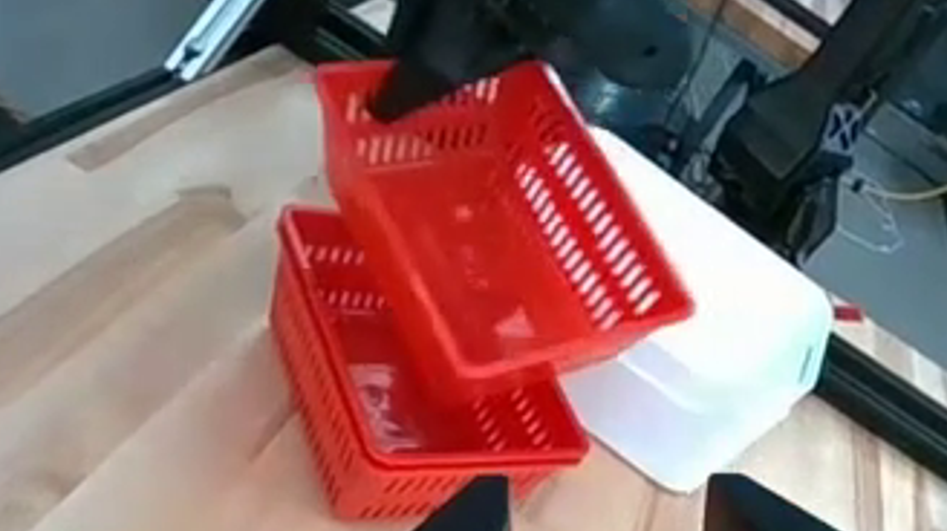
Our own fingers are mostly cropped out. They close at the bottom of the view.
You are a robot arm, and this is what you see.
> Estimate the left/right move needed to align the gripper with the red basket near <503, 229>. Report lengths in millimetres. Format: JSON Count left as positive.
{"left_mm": 29}
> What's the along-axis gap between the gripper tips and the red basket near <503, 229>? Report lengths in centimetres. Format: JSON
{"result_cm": 35}
